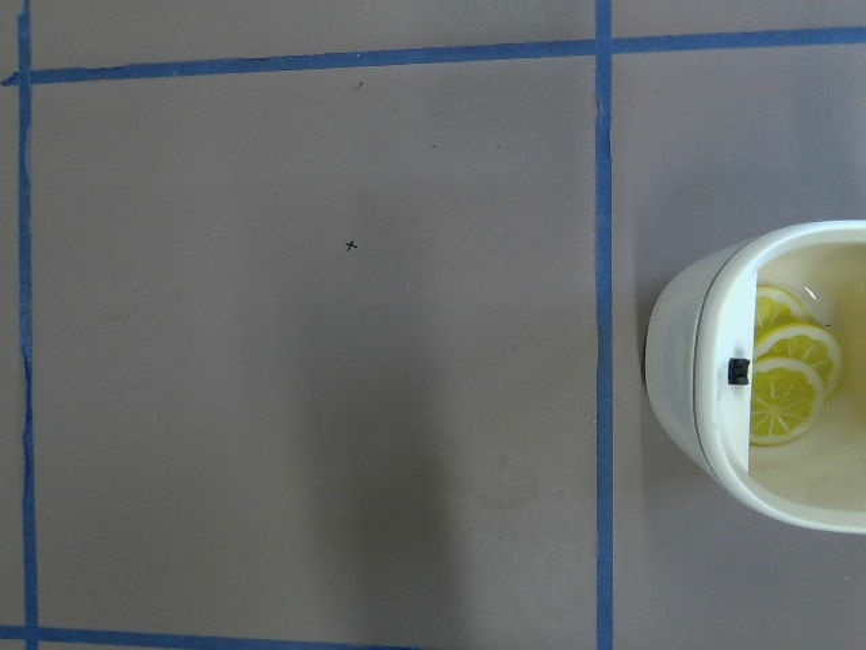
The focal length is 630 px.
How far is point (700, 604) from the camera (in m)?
0.403
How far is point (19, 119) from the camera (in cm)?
44.4
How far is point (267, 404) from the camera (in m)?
0.429
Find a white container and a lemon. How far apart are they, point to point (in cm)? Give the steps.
White container: at (801, 474), depth ≈ 34.8 cm
Lemon: at (786, 385), depth ≈ 38.3 cm
Difference across the image ≈ 4.8 cm
Depth difference = 38.3 - 34.8 = 3.5 cm
Distance = sqrt(difference across the image^2 + depth difference^2) = sqrt(4.8^2 + 3.5^2) = 5.9 cm
